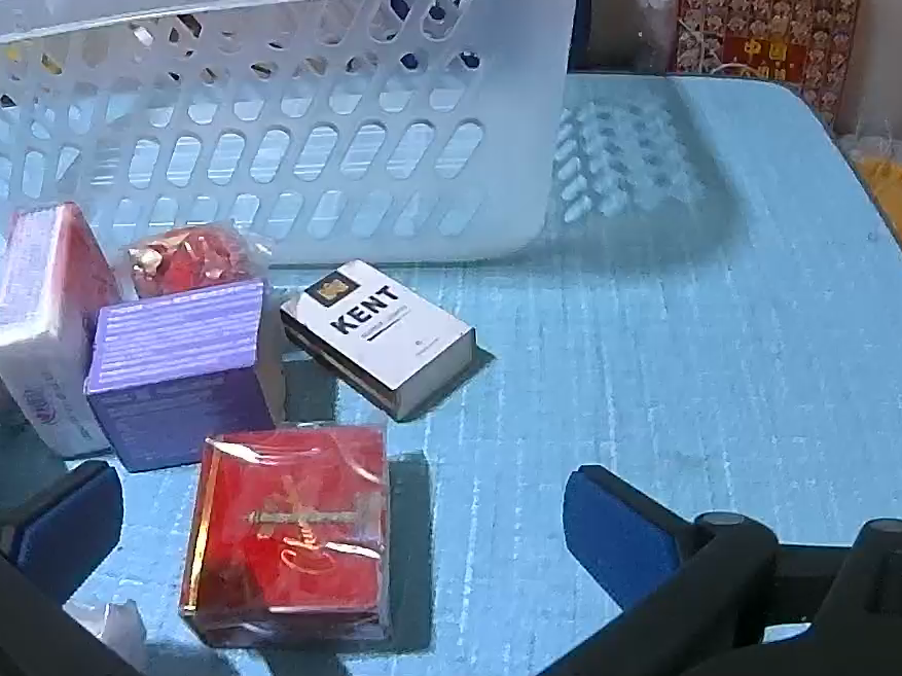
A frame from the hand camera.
If you walked around to the far side and faced the camera, would the tissue pack at x=46, y=314 be on your left or right relative to the red ball?
Answer: right
If this photo were rotated 180 degrees, which side would the red box at x=293, y=535 be on, right or left?
Answer: right
In a mirror-image copy of this photo, is the white KENT pack at x=381, y=334 to the right or left of the tissue pack at x=46, y=314?
Answer: left
If the white KENT pack at x=381, y=334 were exchanged with the red ball, would the white KENT pack at x=381, y=334 have to travel leftward in the camera's view?
Answer: yes
